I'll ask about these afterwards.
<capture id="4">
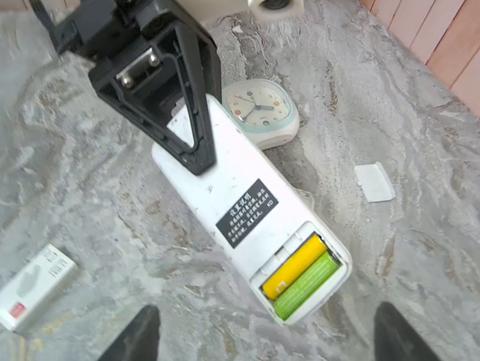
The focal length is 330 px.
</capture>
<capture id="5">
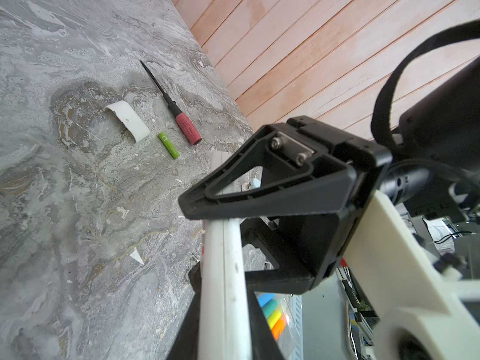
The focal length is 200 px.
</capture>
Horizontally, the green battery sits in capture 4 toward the right.
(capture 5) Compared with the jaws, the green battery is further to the left in the image.
